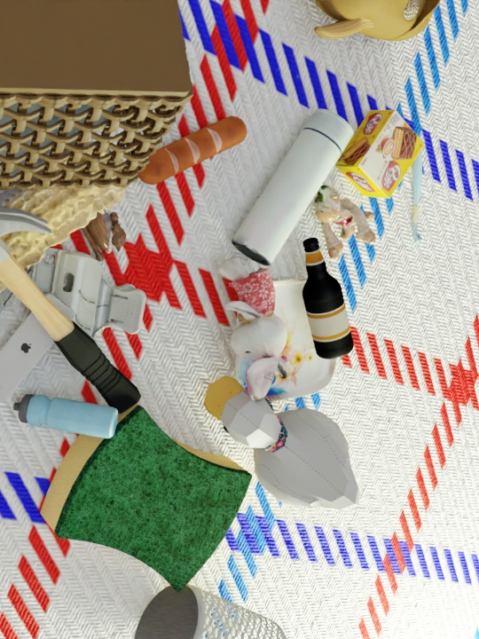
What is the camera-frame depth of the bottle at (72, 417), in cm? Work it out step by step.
Opposite edges: (14, 406), (117, 424)
Real size across the line of sight ≈ 13.2 cm
Apparent size = sqrt((117 - 14)^2 + (424 - 406)^2) = 105 px
Focal length ≈ 810 px
Distance = focal length * real size / apparent size = 810 * 13.2 / 105 = 101.8 cm
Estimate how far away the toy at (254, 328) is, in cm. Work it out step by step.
Opposite edges: (249, 259), (264, 399)
Real size across the line of sight ≈ 19.5 cm
Apparent size = sqrt((264 - 249)^2 + (399 - 259)^2) = 141 px
Distance = focal length * real size / apparent size = 810 * 19.5 / 141 = 112.0 cm
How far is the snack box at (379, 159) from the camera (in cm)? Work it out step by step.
Opposite edges: (404, 119), (357, 190)
Real size across the line of sight ≈ 12.8 cm
Apparent size = sqrt((404 - 357)^2 + (190 - 119)^2) = 85 px
Distance = focal length * real size / apparent size = 810 * 12.8 / 85 = 122.0 cm
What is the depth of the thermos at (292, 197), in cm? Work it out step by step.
Opposite edges: (339, 115), (247, 257)
Real size across the line of sight ≈ 23.8 cm
Apparent size = sqrt((339 - 247)^2 + (257 - 115)^2) = 169 px
Distance = focal length * real size / apparent size = 810 * 23.8 / 169 = 114.1 cm
